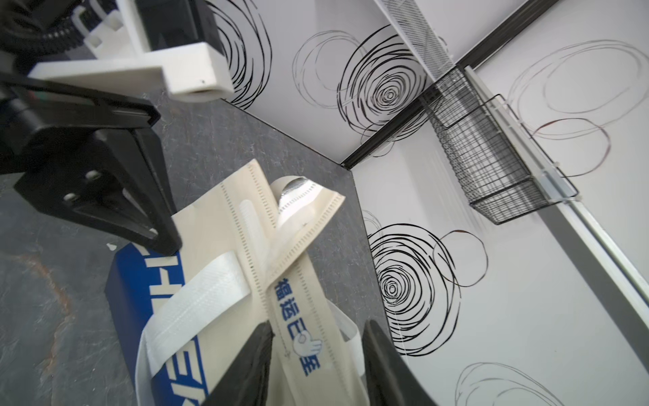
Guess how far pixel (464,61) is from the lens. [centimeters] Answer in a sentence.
It's roughly 60.4 centimetres from the lens.

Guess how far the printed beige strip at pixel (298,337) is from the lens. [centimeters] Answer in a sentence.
It's roughly 12.5 centimetres from the lens.

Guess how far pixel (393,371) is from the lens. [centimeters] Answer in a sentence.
It's roughly 6.7 centimetres from the lens.

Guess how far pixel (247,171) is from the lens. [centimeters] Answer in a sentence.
It's roughly 14.4 centimetres from the lens.

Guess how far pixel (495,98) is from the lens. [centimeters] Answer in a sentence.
It's roughly 51.9 centimetres from the lens.

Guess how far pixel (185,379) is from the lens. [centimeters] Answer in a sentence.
It's roughly 14.4 centimetres from the lens.

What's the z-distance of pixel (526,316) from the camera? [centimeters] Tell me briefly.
About 43.1 centimetres.

